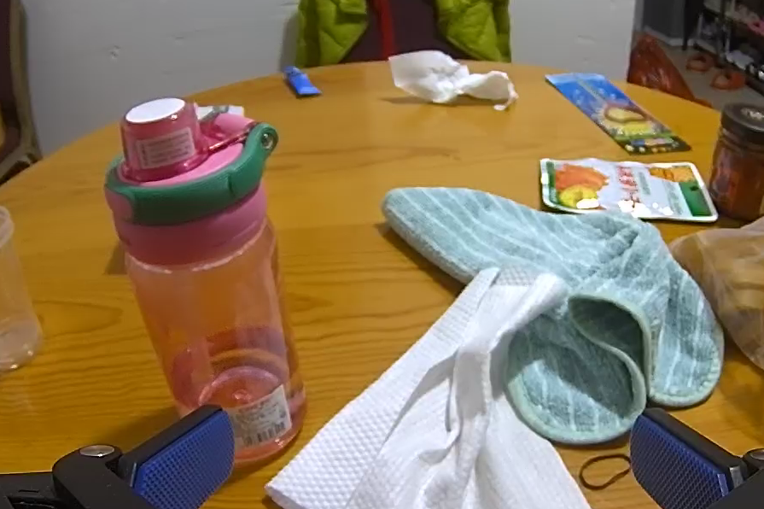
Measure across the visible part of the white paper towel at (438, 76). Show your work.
Physical span ≈ 15.8 cm
Edges: (390, 61), (512, 101)
Span in pixels = sqrt((512 - 390)^2 + (101 - 61)^2) = 128 px
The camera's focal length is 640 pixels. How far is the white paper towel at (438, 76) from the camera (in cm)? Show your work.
Depth = focal length * physical span / span in pixels = 640 * 15.8 / 128 = 79.0 cm
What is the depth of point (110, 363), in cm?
39.4
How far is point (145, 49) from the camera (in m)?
1.63
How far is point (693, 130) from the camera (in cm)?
70.1
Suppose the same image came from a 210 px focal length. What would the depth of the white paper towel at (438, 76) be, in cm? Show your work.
Depth = focal length * physical span / span in pixels = 210 * 15.8 / 128 = 25.9 cm
